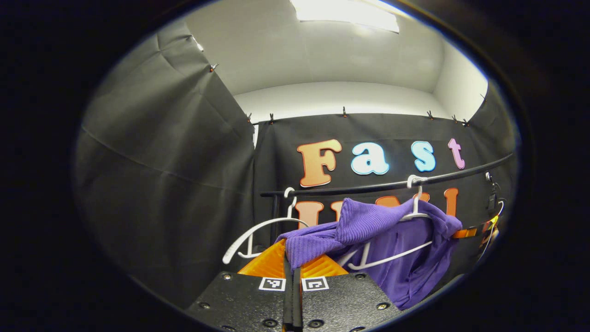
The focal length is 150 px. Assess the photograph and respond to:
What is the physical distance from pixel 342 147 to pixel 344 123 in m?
0.223

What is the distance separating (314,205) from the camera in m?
0.774

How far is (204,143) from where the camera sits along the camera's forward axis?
0.543 m

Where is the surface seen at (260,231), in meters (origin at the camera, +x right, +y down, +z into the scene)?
(-0.203, 0.429, 0.785)

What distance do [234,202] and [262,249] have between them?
1.182 ft

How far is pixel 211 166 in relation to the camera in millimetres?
576

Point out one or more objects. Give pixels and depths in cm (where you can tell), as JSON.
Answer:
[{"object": "garment", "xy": [368, 230]}, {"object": "empty hanger", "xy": [248, 234]}, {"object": "white hanger", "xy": [392, 256]}, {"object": "black rail", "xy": [368, 186], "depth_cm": 28.6}]

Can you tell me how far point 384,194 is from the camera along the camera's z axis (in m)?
0.676

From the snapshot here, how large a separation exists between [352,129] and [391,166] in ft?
1.252

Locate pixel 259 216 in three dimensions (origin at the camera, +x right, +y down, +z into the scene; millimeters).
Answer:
(-212, 328, 828)

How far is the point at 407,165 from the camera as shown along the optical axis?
2.276 feet

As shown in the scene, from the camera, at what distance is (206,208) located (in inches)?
19.57

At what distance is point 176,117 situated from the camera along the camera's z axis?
1.248ft

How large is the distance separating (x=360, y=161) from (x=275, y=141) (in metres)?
0.601

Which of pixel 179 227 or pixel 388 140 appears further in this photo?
pixel 388 140

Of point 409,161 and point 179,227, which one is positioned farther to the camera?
point 409,161

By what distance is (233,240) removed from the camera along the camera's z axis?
598mm
